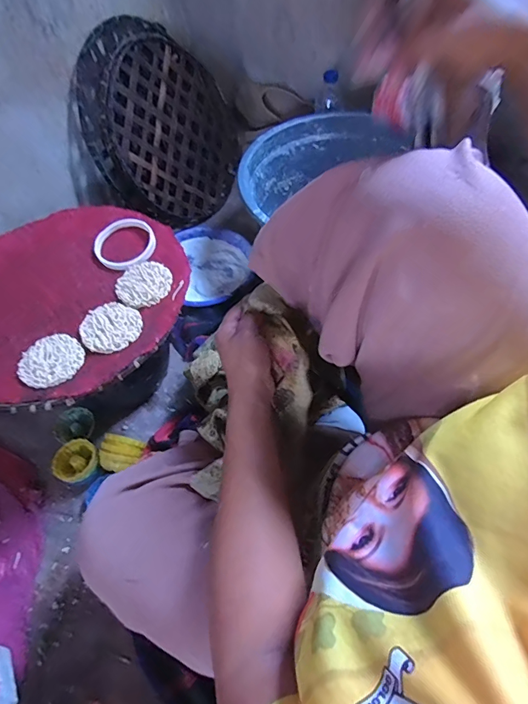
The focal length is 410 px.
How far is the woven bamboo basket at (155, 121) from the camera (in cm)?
89.0
